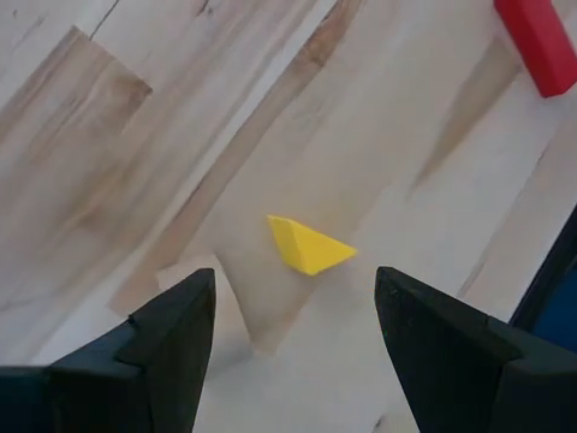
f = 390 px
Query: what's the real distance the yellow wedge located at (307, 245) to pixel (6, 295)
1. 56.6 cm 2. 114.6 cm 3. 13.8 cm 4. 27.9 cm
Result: 3. 13.8 cm
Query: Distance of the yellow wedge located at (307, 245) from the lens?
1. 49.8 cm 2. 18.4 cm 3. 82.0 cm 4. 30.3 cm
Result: 2. 18.4 cm
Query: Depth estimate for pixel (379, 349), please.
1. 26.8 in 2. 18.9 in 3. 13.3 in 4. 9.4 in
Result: 4. 9.4 in
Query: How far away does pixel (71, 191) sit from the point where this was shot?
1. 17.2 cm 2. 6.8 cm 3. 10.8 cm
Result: 1. 17.2 cm
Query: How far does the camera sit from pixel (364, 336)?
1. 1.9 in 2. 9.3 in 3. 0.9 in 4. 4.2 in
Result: 2. 9.3 in
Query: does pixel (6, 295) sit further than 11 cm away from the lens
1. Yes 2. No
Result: 1. Yes
